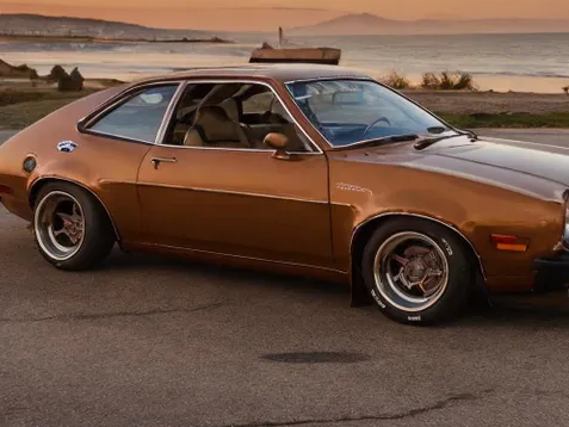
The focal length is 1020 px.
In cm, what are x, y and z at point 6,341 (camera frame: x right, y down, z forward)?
(-155, 72, 571)

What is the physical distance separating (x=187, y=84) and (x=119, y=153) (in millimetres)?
680

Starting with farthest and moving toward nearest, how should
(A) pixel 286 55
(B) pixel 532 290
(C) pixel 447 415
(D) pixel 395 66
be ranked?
(D) pixel 395 66, (A) pixel 286 55, (B) pixel 532 290, (C) pixel 447 415

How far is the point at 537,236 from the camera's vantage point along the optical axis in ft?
18.0

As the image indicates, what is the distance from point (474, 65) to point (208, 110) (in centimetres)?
6475

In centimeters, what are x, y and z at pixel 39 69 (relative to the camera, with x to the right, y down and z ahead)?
(-1271, -747, 5270)

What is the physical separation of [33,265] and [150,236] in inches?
46.7

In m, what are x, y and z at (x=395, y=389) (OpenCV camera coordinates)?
(0.53, 0.84, 4.87)

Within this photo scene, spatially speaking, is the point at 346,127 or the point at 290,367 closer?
the point at 290,367

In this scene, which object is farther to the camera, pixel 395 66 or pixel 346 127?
pixel 395 66

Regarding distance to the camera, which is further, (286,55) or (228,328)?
(286,55)

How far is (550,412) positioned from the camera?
14.9 ft

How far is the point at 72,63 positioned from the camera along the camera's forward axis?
201 ft

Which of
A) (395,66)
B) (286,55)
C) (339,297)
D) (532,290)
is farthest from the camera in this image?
(395,66)

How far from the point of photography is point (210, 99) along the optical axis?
7027mm

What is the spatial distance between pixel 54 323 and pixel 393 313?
6.60ft

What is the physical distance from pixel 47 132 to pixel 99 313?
1872 millimetres

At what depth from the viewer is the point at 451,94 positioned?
3142cm

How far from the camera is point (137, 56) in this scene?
3083 inches

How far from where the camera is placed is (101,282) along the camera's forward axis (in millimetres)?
7127

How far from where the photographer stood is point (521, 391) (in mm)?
4824

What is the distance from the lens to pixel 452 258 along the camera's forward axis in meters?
5.68

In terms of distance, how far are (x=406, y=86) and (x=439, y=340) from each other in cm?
3003
